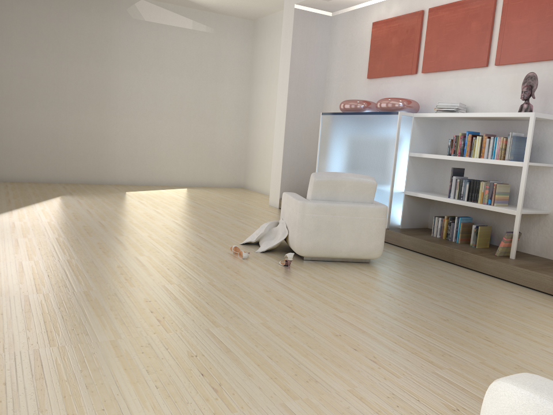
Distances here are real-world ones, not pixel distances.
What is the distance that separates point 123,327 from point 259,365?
87cm

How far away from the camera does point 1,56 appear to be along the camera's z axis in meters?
8.87

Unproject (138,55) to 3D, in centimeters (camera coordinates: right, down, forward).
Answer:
(-268, -293, 994)

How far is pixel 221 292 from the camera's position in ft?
12.1

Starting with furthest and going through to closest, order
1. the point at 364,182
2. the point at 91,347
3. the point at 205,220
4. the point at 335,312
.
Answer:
the point at 205,220 → the point at 364,182 → the point at 335,312 → the point at 91,347

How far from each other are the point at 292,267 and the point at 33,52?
7119 millimetres

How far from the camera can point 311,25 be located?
8228 mm

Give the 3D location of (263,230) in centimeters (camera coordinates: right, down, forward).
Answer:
(-14, 24, 535)

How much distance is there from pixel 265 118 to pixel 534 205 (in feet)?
20.5

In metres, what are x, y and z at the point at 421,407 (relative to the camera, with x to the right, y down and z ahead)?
(0.64, 0.89, 2.25)

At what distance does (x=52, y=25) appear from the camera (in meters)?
9.16

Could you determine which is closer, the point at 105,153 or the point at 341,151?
the point at 341,151

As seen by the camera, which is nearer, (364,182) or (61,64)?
(364,182)

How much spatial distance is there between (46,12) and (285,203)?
6551 mm

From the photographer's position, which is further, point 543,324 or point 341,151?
point 341,151

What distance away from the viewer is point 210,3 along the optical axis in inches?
385

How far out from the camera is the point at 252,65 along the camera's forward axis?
1098 cm

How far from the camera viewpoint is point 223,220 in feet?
22.5

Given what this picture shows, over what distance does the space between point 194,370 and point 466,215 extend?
4.43 m

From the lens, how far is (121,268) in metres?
4.14

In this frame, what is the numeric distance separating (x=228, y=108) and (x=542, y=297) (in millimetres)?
8021

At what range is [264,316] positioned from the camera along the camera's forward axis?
129 inches

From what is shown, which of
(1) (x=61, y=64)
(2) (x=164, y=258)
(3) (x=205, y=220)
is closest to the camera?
(2) (x=164, y=258)
